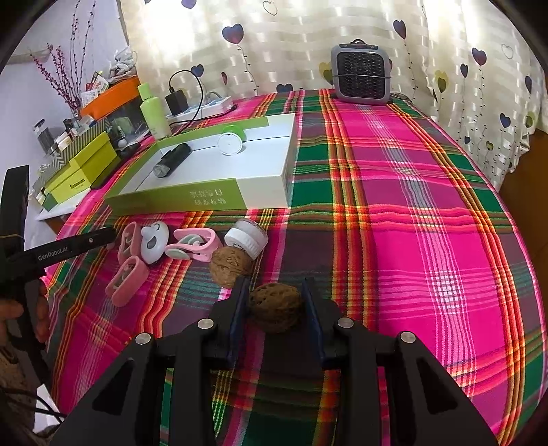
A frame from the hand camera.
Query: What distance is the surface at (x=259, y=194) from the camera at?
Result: Roughly 175 mm.
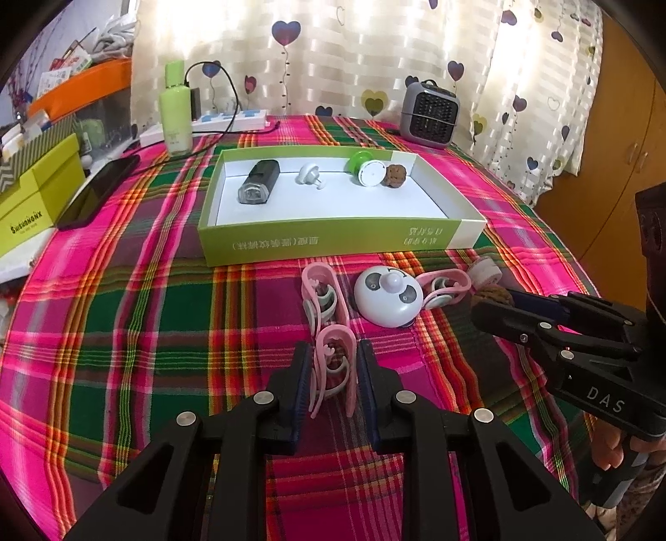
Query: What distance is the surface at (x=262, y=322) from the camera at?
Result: Roughly 150 mm.
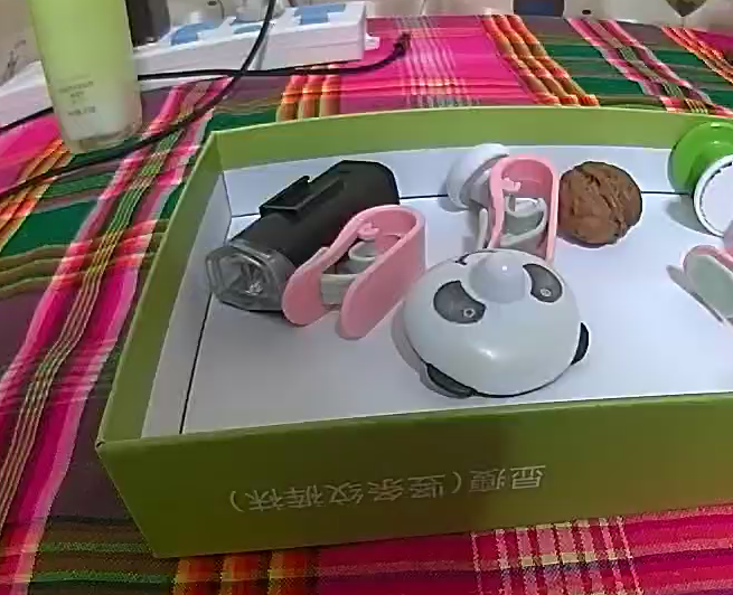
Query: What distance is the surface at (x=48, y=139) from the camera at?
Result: Roughly 377 mm.
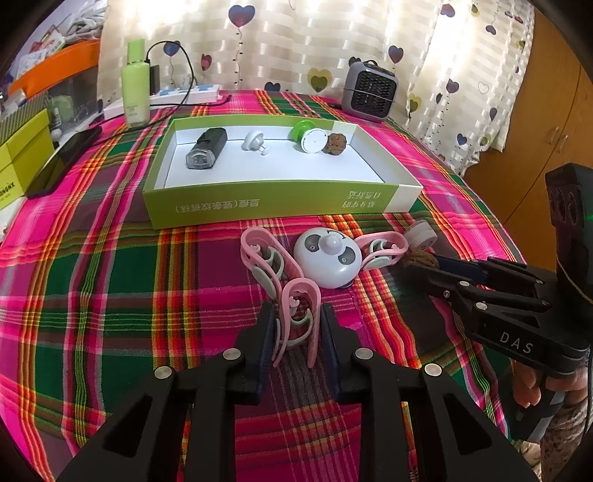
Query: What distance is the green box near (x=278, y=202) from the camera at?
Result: Roughly 163 mm.
